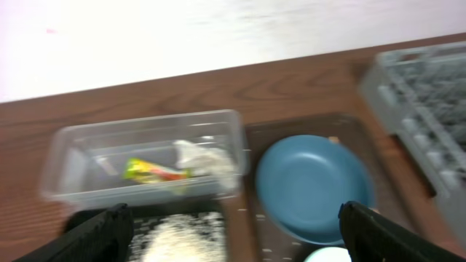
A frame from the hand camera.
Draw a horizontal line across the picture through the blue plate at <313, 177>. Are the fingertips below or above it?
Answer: Below.
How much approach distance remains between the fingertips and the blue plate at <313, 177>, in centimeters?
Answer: Roughly 31.4 cm.
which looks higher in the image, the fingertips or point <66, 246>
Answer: The fingertips.
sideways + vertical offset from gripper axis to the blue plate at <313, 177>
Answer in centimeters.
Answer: Right 15.8 cm, down 21.8 cm.
